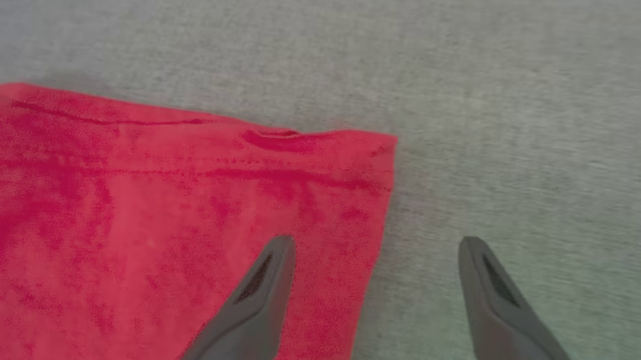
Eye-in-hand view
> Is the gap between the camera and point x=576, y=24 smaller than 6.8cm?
Nope
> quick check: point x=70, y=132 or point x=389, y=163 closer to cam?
Point x=389, y=163
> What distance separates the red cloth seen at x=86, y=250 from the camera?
Roughly 16.3cm
